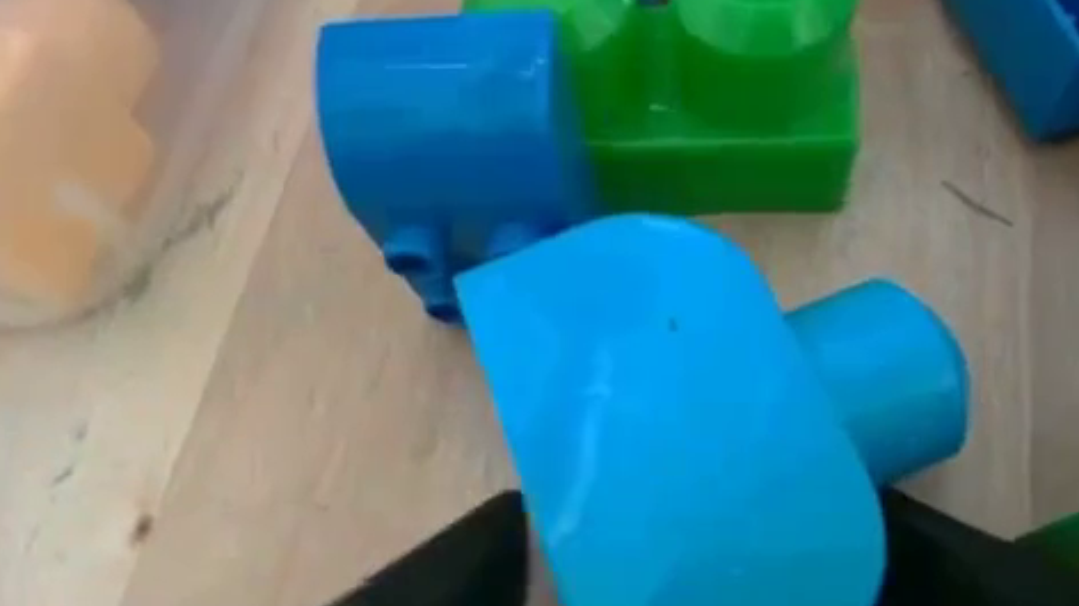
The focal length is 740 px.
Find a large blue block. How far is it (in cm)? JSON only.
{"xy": [712, 417], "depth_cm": 8.9}
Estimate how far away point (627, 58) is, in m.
0.117
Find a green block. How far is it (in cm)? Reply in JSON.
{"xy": [716, 74], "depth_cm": 11.3}
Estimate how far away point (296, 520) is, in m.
0.126
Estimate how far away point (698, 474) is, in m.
0.087
